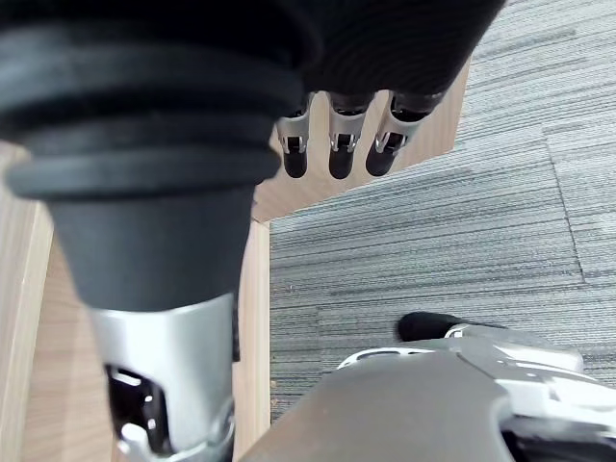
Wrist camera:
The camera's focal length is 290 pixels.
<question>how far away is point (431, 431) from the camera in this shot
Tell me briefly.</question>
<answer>I'd estimate 7.5 cm.</answer>
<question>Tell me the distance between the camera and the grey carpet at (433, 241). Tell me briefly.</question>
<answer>The grey carpet at (433, 241) sits about 57.5 cm away.</answer>
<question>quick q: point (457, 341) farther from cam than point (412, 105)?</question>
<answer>Yes.</answer>
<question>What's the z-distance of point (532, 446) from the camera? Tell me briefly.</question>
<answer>About 8.6 cm.</answer>
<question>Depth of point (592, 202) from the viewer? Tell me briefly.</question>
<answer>The camera is 49.5 cm from point (592, 202).</answer>
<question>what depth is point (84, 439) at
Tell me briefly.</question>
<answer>The camera is 28.0 cm from point (84, 439).</answer>
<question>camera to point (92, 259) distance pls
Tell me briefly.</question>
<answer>I'd estimate 5.3 cm.</answer>
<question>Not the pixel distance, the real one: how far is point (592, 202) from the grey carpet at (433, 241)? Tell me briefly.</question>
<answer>~26.6 cm</answer>
